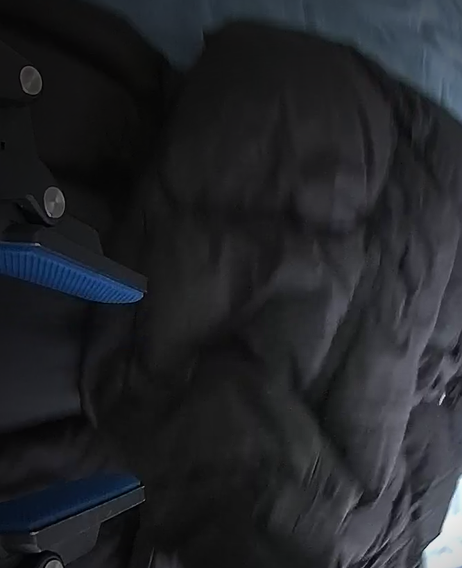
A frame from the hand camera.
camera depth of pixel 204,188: 173 mm
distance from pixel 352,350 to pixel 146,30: 228 mm
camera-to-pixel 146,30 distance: 235 mm
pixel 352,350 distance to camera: 179 mm
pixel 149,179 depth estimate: 177 mm
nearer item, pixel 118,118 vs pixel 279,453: pixel 279,453
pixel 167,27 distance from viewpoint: 241 mm
